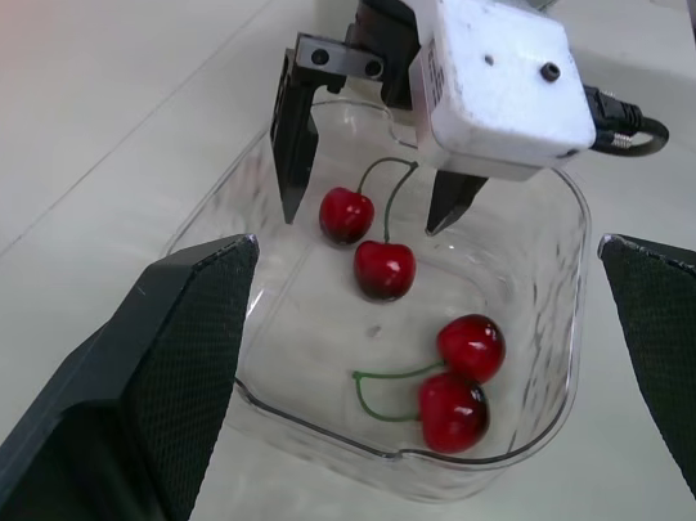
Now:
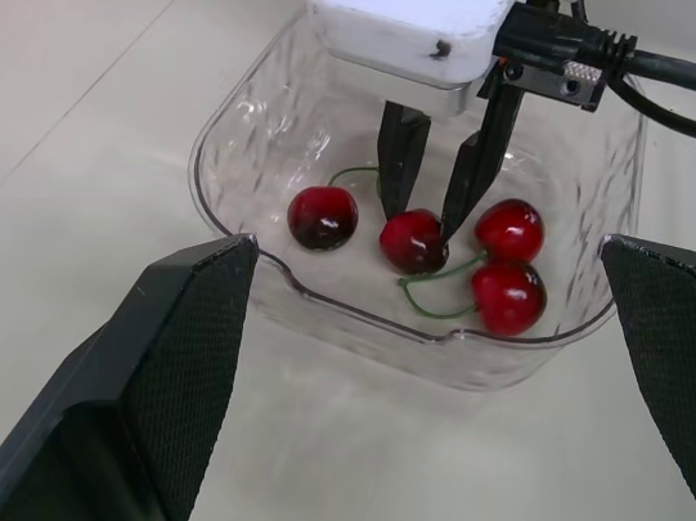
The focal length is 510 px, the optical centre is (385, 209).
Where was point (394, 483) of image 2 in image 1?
out of view
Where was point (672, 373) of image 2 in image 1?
on the gripper
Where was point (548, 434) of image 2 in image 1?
out of view
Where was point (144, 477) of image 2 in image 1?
on the gripper
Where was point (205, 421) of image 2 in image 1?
on the gripper
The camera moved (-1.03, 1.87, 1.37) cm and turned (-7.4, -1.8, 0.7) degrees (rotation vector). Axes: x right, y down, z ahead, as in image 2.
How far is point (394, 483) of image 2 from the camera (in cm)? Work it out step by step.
In image 1: out of view, so can't triangulate
Estimated depth ≈ 18.8 cm
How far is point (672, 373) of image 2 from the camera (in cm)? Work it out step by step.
In image 1: it moves with the camera, so can't triangulate
Estimated depth ≈ 7.8 cm
